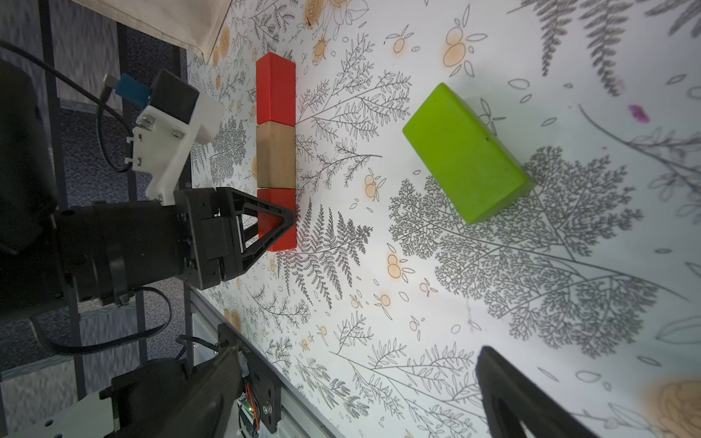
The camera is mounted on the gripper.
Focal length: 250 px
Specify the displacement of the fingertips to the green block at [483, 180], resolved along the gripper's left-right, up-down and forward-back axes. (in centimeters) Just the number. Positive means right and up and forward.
(5.7, 5.4, 4.5)
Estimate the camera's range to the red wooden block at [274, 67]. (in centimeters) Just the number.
23.5
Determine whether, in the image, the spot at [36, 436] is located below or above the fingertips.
below
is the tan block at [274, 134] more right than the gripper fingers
no
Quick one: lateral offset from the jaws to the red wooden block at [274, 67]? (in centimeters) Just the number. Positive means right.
-7.9
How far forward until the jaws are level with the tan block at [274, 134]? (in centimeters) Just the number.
18.7
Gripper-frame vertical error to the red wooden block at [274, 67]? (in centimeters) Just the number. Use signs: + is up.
10.5
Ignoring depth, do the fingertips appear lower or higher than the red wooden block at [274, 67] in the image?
lower
